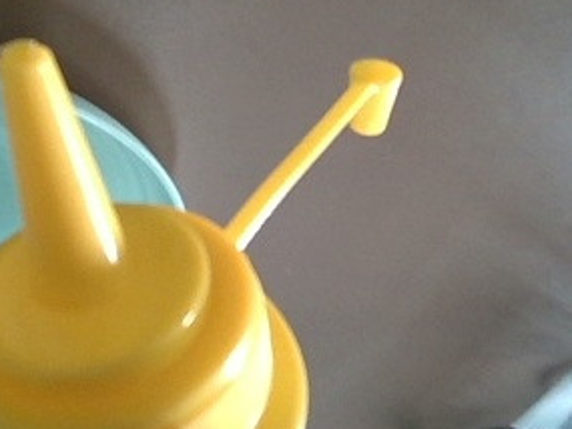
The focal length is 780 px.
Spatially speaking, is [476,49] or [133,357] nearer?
[133,357]

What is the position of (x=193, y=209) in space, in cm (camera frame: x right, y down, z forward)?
(-3.9, -0.2, 33.0)

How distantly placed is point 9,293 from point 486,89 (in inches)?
10.10

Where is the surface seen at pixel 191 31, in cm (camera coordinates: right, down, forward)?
(-3.2, -6.2, 25.5)

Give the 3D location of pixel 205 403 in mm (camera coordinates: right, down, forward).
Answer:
(-9, 21, 90)

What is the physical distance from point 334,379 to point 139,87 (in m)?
0.28

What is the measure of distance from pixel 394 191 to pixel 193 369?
271 millimetres

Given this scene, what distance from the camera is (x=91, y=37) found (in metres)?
0.25

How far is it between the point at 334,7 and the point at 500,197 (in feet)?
0.51

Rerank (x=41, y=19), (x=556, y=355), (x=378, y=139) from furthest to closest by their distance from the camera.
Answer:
1. (x=556, y=355)
2. (x=378, y=139)
3. (x=41, y=19)

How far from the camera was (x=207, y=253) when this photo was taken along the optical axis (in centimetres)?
10.0

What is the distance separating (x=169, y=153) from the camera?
29.8cm

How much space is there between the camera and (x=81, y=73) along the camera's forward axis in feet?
0.84

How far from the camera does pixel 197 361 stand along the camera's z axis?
0.09m

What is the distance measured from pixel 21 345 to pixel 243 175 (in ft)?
0.77

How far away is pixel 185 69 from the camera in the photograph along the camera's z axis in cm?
26.7

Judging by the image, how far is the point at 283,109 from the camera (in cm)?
29.4

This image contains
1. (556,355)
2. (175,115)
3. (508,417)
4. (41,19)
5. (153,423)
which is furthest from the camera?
(508,417)

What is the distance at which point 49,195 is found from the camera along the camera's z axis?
0.294 feet

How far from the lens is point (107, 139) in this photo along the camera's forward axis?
25.4 centimetres

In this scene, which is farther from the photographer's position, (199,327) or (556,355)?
(556,355)

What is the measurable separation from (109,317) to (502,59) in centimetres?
24.6

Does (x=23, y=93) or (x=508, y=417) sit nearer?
(x=23, y=93)
